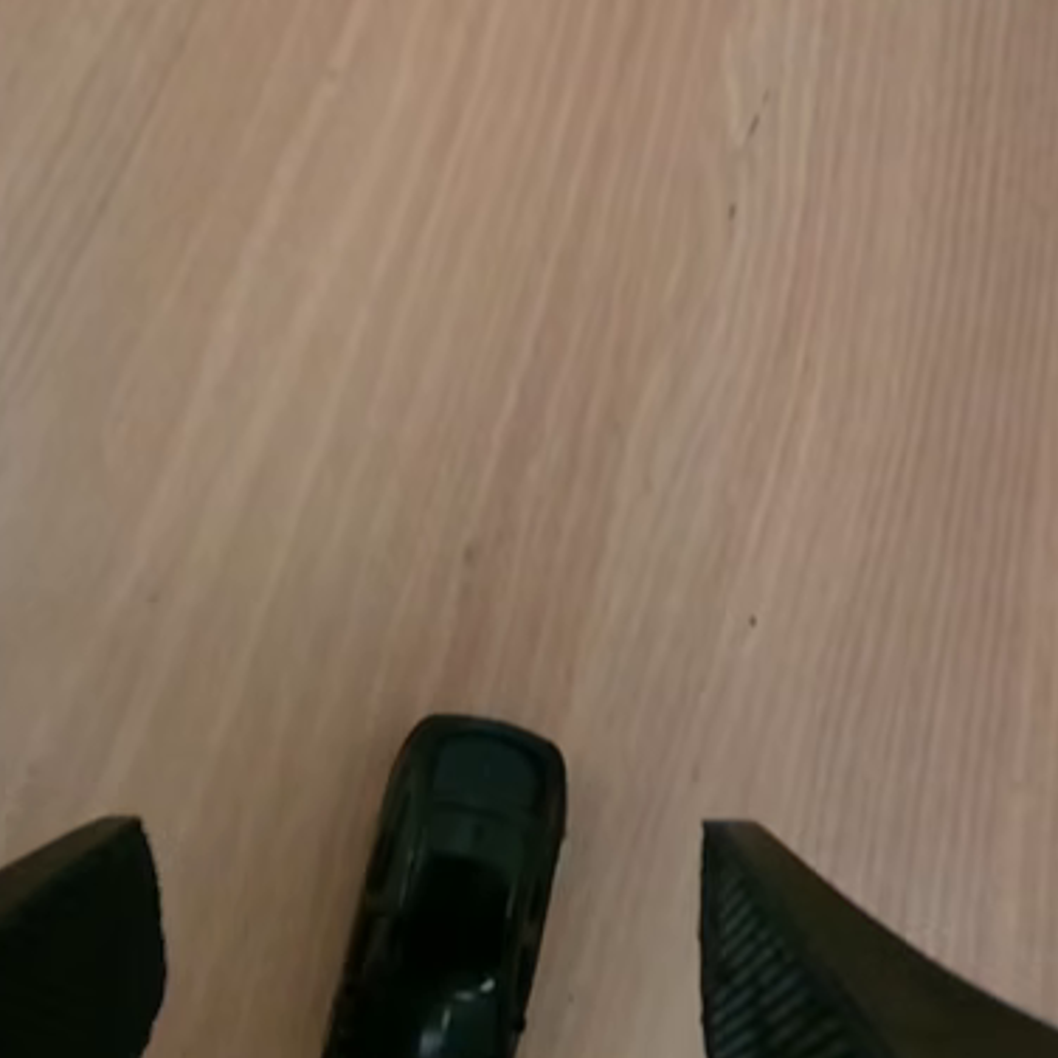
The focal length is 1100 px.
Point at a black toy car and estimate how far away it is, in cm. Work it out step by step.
Position in the image: (443, 966)
Endpoints: (353, 934), (533, 977)
Size in pixels = sqrt((533 - 353)^2 + (977 - 934)^2) = 185 px
True size ≈ 2.7 cm
Depth = focal length * true size / size in pixels = 1100 * 2.7 / 185 = 16.1 cm
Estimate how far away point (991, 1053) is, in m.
0.070
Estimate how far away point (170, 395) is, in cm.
19.3
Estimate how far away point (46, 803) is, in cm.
17.1
